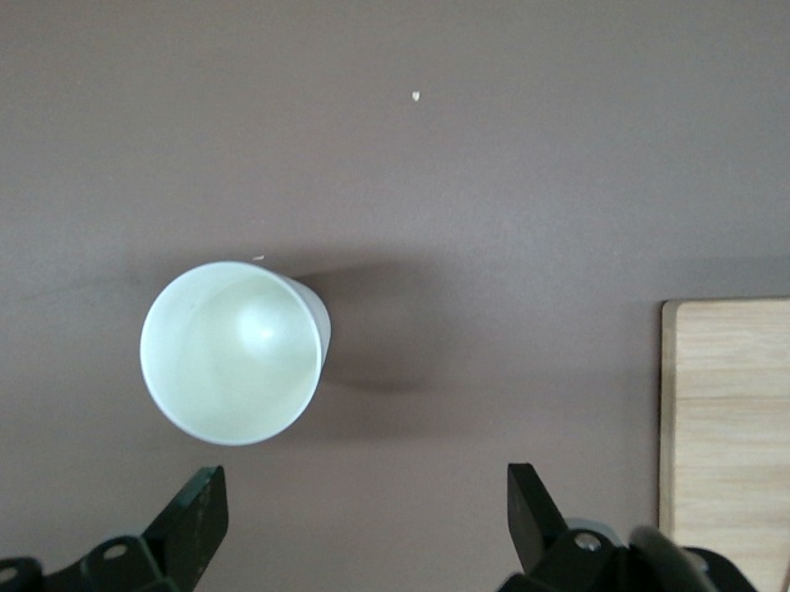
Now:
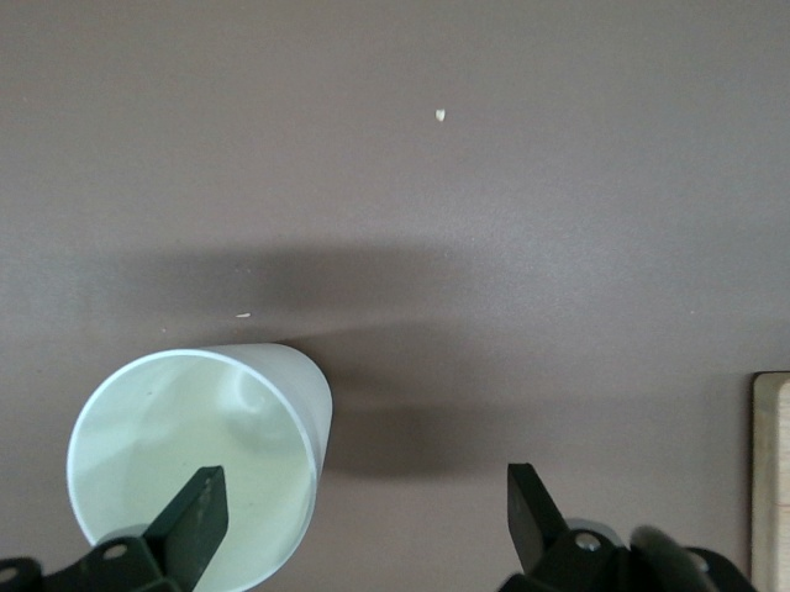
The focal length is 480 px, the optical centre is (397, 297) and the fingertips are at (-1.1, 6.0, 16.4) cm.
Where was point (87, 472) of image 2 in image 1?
[154, 365]
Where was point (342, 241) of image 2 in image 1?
[338, 197]
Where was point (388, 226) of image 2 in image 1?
[375, 185]
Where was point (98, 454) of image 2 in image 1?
[160, 354]
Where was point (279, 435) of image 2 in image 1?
[288, 353]
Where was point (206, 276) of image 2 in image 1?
[228, 225]
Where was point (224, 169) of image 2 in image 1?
[241, 140]
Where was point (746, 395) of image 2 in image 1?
[656, 316]
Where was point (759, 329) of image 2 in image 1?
[667, 266]
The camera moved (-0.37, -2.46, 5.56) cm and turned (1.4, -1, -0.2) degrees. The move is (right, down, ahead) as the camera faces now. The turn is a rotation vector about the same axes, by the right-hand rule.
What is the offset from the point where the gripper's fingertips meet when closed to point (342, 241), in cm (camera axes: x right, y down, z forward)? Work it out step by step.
Match in image 1: (338, 197)
Lens distortion: small
Corrected for the turn = (338, 197) rotated by (-1.4, 1, 0.2) degrees = (347, 209)
Disparity in y = 209 - 241 = -32 px
Pixels from centre = 209 - 297 = -88 px
Depth = (focal length · move down - pixels from centre · move ahead) / disparity = (480 · (-2.46) - (-88) · 5.56) / (-32) = (-1180.8 - (-489.28)) / (-32) = -691.52 / (-32) = 21.6 cm
Right of the camera = (x - centre x) · depth / focal length = (342 - 397) · 21.6 / 480 = -2.5 cm
Down from the camera = (y - centre y) · depth / focal length = (241 - 297) · 21.6 / 480 = -2.5 cm
From the fingertips = (right, down, depth) - fingertips = (-2.5, -2.5, 21.6) - (-1.1, 6.0, 16.4) = (-1.4, -8.5, 5.2) cm
Between the fingers? no
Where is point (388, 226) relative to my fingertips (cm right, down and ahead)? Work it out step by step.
Match in image 1: (375, 185)
Lens distortion: small
Corrected for the turn = (375, 185) rotated by (-1.4, 1, 0.2) degrees = (384, 197)
Disparity in y = 197 - 226 = -29 px
Pixels from centre = 197 - 297 = -100 px
Depth = (focal length · move down - pixels from centre · move ahead) / disparity = (480 · (-2.46) - (-100) · 5.56) / (-29) = (-1180.8 - (-556)) / (-29) = -624.8 / (-29) = 21.5 cm
Right of the camera = (x - centre x) · depth / focal length = (388 - 397) · 21.5 / 480 = -0.4 cm
Down from the camera = (y - centre y) · depth / focal length = (226 - 297) · 21.5 / 480 = -3.2 cm
From the fingertips = (right, down, depth) - fingertips = (-0.4, -3.2, 21.5) - (-1.1, 6.0, 16.4) = (0.7, -9.2, 5.1) cm
Between the fingers? no
